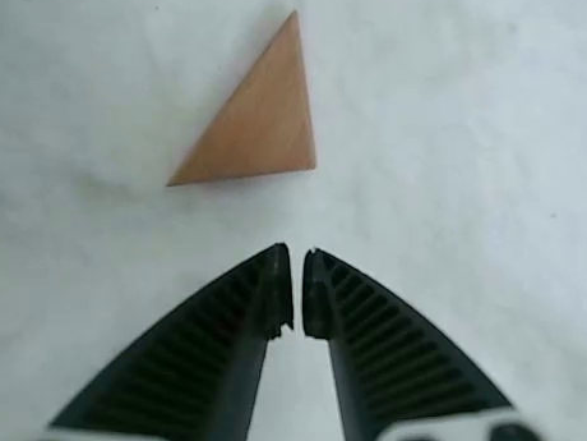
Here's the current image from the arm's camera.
1. Quick one: depth of the wooden triangle located at (258, 124)? Tell me briefly.
Approximately 14.0 centimetres.
2. I want to know how far point (312, 407) is from the camera. Tell me briefly.
17.2 centimetres.
3. camera to point (354, 272) distance pls
Tell me briefly.
Somewhere near 12.1 centimetres.
